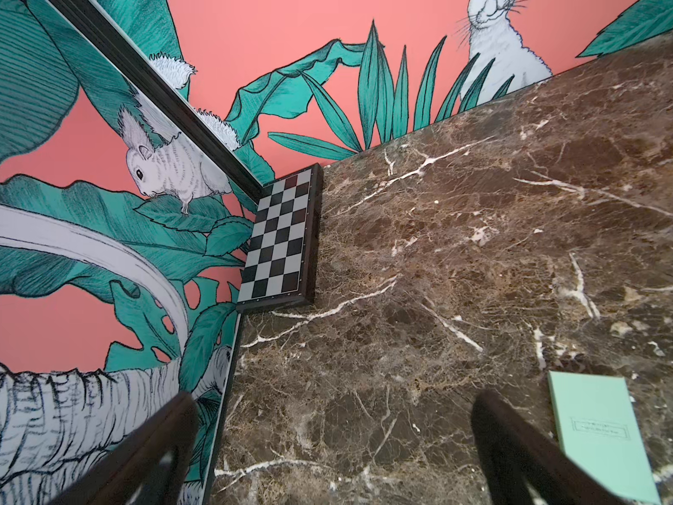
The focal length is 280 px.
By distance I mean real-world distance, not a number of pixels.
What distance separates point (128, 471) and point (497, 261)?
38.9 centimetres

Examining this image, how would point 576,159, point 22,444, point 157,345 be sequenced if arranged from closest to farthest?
point 22,444, point 576,159, point 157,345

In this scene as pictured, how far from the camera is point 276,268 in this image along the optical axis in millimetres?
495

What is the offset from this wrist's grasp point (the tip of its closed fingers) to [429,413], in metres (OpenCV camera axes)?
(0.104, 0.118, 0.224)

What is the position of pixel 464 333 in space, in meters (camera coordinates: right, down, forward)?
(0.151, 0.089, 0.341)

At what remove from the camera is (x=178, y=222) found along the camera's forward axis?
0.501m

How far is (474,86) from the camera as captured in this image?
1.648 ft

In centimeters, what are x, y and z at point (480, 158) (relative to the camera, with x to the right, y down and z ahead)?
(22.5, -14.0, 44.6)

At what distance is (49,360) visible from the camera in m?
0.313

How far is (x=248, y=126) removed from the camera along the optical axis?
0.575m

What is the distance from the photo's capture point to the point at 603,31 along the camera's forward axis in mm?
434

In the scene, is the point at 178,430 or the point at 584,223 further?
the point at 584,223

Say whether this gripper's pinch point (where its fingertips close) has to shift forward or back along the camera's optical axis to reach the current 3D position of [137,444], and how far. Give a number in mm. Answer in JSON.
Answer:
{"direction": "back", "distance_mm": 25}

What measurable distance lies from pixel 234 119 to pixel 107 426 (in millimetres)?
506

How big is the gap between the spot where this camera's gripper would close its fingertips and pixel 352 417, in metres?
0.295

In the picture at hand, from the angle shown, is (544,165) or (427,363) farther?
(544,165)

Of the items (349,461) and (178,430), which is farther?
(349,461)

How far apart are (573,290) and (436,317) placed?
5.70 inches

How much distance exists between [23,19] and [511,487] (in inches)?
24.64

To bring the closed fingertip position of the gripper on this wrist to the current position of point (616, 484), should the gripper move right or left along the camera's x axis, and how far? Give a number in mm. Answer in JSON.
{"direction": "right", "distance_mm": 212}

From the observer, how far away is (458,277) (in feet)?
1.229

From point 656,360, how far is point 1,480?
2.016ft

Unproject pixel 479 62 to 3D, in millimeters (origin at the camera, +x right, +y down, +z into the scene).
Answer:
(239, -299, 471)

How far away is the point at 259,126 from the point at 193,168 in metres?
0.155

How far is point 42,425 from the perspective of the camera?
0.299m

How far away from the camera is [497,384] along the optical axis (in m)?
0.304

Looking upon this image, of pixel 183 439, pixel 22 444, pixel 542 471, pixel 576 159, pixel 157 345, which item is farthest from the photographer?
pixel 157 345
